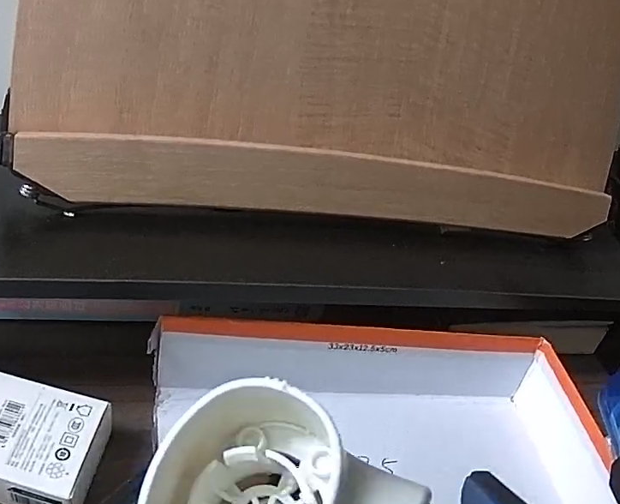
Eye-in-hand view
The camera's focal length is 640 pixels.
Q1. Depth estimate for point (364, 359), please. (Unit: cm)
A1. About 34.5 cm from the camera.

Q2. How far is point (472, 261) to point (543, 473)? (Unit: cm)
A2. Around 13.3 cm, point to point.

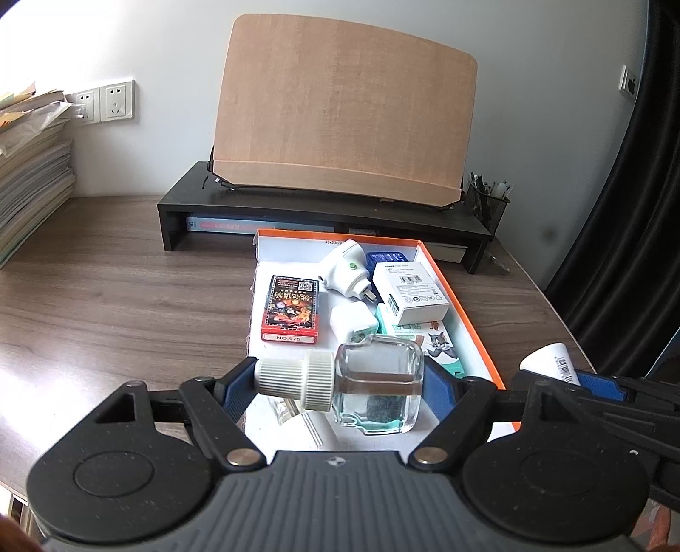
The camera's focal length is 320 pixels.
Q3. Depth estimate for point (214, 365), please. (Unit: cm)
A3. About 28.5 cm from the camera.

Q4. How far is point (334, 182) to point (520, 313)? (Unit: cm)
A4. Around 34.3 cm, point to point.

